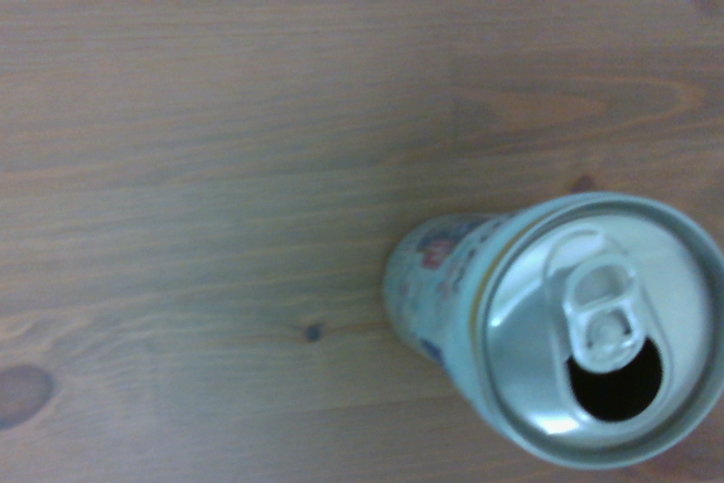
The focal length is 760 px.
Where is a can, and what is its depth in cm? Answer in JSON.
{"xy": [561, 333], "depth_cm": 14.9}
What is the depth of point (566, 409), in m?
0.152
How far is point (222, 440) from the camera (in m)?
0.291
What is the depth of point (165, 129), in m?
0.282
